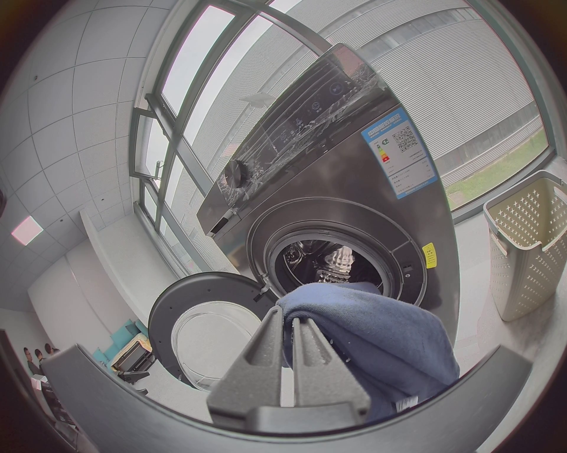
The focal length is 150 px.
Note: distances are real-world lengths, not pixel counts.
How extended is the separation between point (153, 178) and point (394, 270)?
308.6 cm

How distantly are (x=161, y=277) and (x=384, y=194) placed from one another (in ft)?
13.345

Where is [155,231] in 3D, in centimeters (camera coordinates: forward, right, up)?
(307.1, -316.4, -14.5)

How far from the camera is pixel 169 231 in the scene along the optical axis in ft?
9.113

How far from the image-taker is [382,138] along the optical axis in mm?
164

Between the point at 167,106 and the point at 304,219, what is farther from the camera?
the point at 167,106

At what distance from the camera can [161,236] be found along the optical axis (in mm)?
3136

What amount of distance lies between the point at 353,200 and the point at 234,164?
0.230 m

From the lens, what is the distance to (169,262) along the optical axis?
3.020 meters

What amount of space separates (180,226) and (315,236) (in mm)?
2761

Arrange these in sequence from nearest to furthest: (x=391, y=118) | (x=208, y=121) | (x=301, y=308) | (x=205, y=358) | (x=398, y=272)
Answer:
(x=301, y=308), (x=391, y=118), (x=398, y=272), (x=205, y=358), (x=208, y=121)

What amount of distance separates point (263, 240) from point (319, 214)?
0.168 m

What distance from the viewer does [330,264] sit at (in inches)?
26.81

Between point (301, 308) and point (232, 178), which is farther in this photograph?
point (232, 178)

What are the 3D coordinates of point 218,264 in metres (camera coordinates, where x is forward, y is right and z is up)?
(2.318, -1.067, -0.635)

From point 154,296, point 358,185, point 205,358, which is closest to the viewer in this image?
point 358,185

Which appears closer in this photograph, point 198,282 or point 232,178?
point 232,178

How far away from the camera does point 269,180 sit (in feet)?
0.896

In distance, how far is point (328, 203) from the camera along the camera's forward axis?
25.2cm

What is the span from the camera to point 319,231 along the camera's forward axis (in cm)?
28.6

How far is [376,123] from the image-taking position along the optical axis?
0.519ft

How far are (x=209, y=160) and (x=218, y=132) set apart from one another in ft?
1.026

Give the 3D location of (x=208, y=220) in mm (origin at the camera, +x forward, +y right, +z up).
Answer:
(440, -234, 15)
